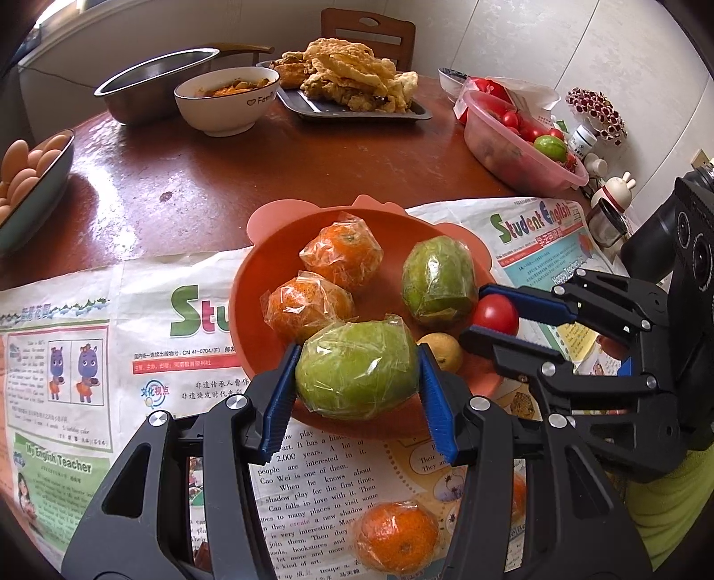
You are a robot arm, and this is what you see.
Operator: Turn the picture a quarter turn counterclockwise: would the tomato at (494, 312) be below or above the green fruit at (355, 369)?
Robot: above
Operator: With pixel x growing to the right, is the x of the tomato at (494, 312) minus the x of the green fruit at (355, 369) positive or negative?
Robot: positive
